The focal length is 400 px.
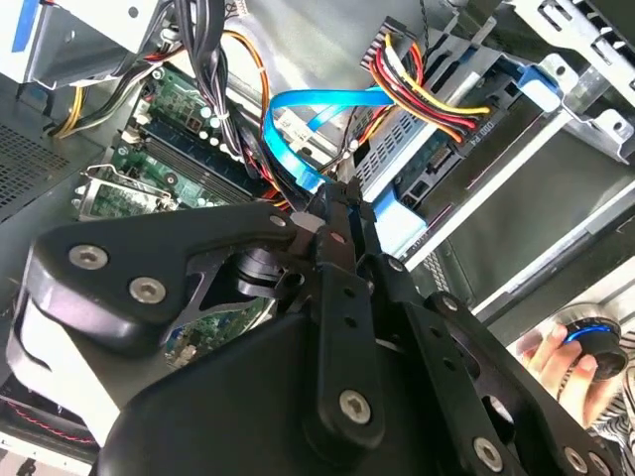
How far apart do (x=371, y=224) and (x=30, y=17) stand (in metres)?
0.143

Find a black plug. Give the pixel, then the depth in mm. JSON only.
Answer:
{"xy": [480, 126], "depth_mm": 157}

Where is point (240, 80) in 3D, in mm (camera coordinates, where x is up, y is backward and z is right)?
(118, -297, -57)

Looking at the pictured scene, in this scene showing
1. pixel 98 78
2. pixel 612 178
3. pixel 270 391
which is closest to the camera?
pixel 270 391

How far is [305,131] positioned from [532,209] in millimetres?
151

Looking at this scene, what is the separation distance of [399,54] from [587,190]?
0.121 metres

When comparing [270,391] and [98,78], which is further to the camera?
[98,78]

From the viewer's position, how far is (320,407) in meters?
0.060

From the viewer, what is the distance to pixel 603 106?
15.7 cm

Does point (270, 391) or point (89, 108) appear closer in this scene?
point (270, 391)

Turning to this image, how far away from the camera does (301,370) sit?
0.073 metres

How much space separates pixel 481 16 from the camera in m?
0.130

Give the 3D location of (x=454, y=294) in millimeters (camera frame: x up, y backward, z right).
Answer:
(-37, -253, 90)

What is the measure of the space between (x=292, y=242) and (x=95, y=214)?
29.1 cm

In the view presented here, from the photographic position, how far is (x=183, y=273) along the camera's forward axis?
77 millimetres

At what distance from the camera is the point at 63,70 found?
0.173 meters

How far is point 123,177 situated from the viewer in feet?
1.032

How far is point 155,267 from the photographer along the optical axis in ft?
0.246
